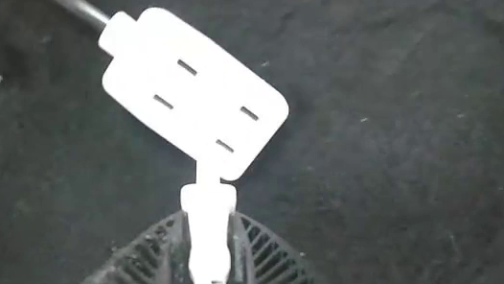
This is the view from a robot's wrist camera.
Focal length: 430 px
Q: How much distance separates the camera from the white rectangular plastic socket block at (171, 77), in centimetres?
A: 13.0 cm
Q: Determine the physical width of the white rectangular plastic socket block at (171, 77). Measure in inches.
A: 1.2 in
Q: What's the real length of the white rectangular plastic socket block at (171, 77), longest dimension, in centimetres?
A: 5.8 cm
